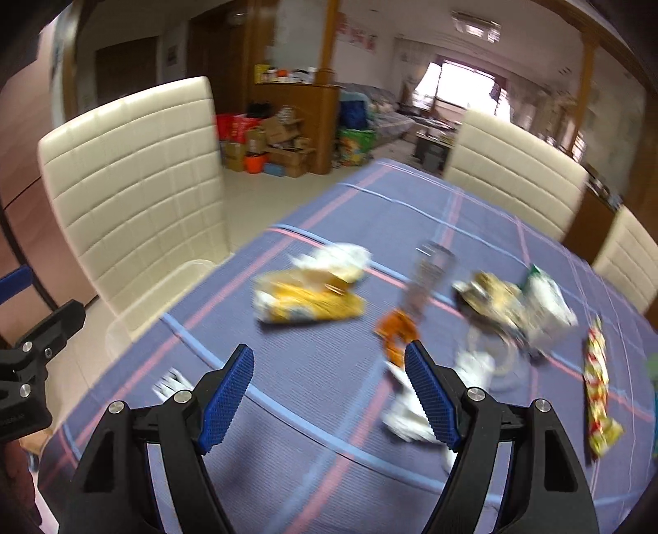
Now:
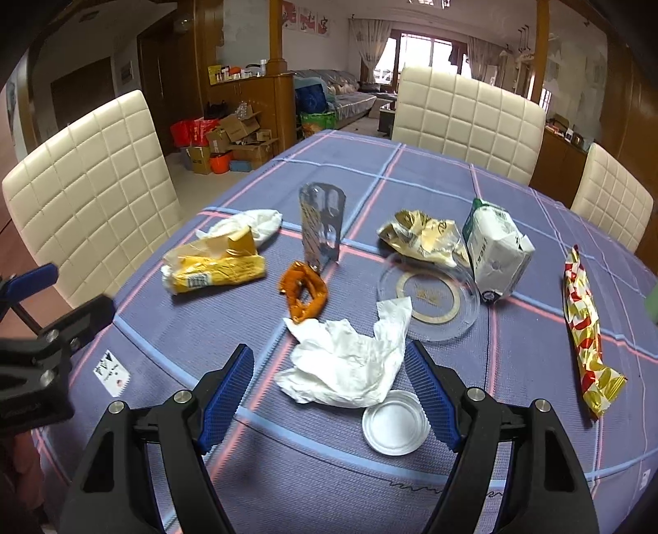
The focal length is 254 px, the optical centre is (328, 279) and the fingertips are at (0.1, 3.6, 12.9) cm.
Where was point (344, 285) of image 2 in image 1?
[427, 333]
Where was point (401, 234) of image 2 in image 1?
[481, 295]
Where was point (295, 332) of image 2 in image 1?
[399, 375]
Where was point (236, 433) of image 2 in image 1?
[340, 466]
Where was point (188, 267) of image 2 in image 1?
[286, 296]
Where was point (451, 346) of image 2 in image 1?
[504, 394]
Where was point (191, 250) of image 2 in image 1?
[287, 278]
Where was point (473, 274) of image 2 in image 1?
[527, 336]
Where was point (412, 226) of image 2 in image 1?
[488, 288]
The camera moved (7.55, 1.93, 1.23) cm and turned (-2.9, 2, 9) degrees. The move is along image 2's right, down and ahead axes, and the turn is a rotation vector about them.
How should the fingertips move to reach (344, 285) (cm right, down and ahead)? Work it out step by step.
Match in image 1: (427, 333)
Lens distortion: too large to triangulate
Depth ≈ 20.2 cm
Right of the camera = (x - centre x) · depth / focal length = (344 - 328) · 20.2 / 254 = 1.3 cm
Down from the camera = (y - centre y) · depth / focal length = (285 - 279) · 20.2 / 254 = 0.5 cm
Offset = (right, down, depth) - fingertips = (1.3, 0.5, 20.2) - (0.1, 3.6, 12.9) = (1.2, -3.1, 7.3) cm
Would closing now pinch that exact spot? no
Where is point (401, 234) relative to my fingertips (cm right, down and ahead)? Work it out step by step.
Match in image 1: (481, 295)
Lens distortion: too large to triangulate
Depth ≈ 19.4 cm
Right of the camera ≈ 5.8 cm
Down from the camera ≈ -3.6 cm
Offset = (right, down, depth) - fingertips = (5.8, -3.6, 19.4) - (0.1, 3.6, 12.9) = (5.7, -7.2, 6.5) cm
Would closing now pinch that exact spot? no
